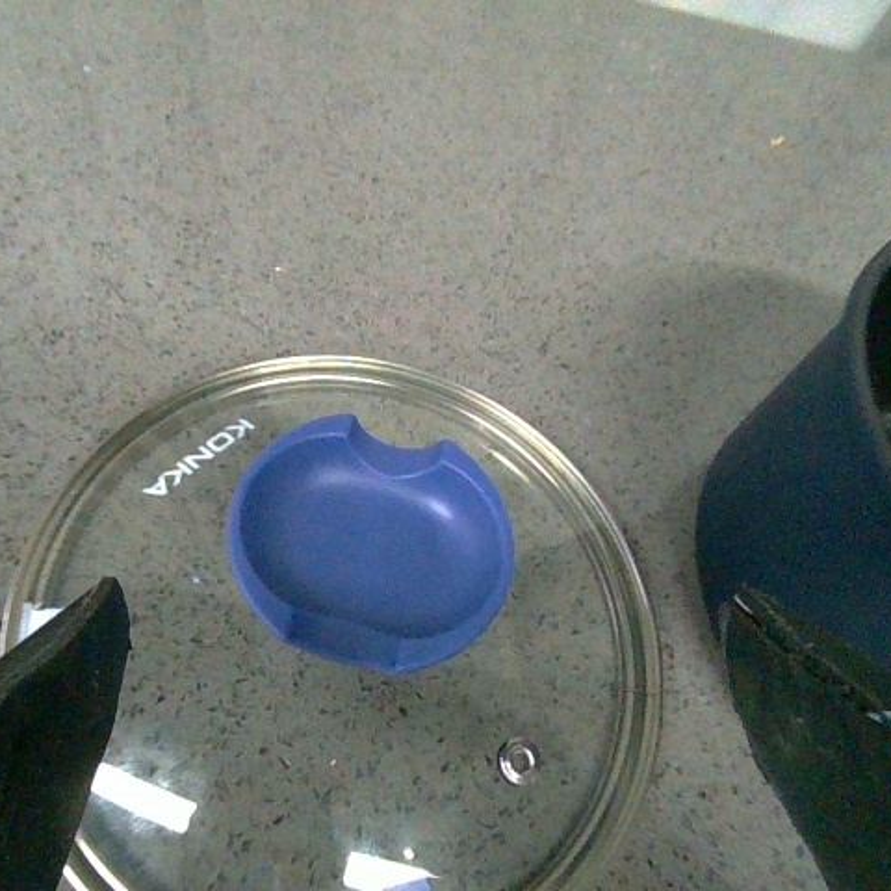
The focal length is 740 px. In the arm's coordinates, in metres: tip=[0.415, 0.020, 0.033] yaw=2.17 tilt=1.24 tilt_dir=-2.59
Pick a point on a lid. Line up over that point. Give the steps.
Lid: pixel (266, 765)
Going straight down, the gripper lands at: (319, 804)
Offset right in the picture: about -0.013 m
Offset up in the picture: about 0.009 m
Picture right, in the arm's axes = (cos(yaw), sin(yaw)) = (cos(2.17), sin(2.17)) = (-0.564, 0.826)
Picture up, in the arm's axes = (-sin(yaw), cos(yaw)) = (-0.826, -0.564)
Move = offset right * picture right + offset up * picture up = -0.013 * (-0.564, 0.826) + 0.009 * (-0.826, -0.564) = (0.000, -0.016) m
New position = tip + move = (0.415, 0.020) + (0.000, -0.016) = (0.415, 0.004) m
Length of the move = sqrt(0.000^2 + (-0.016)^2) = 0.016 m
Lined up before moving (within 0.02 m)? 0.016 < 0.02, so yes
